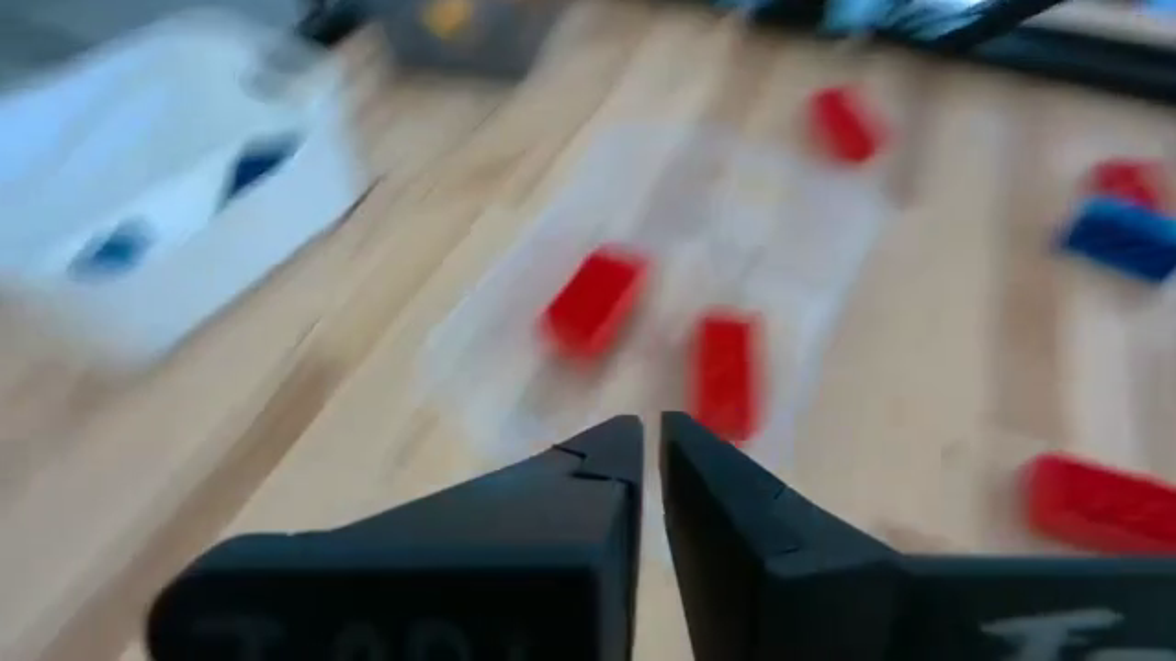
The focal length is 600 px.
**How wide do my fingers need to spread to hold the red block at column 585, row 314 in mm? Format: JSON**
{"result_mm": 36}

